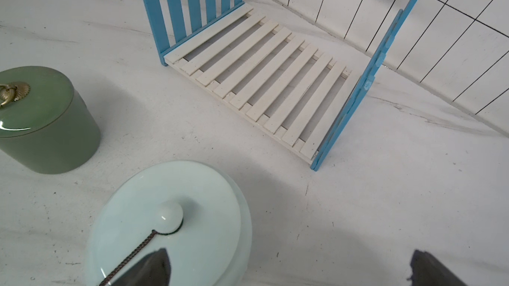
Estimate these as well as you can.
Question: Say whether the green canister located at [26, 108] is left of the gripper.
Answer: Yes.

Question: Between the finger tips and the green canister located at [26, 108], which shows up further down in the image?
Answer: The finger tips are further down in the image.

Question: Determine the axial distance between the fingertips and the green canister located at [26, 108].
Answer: I'd say 14.9 cm.

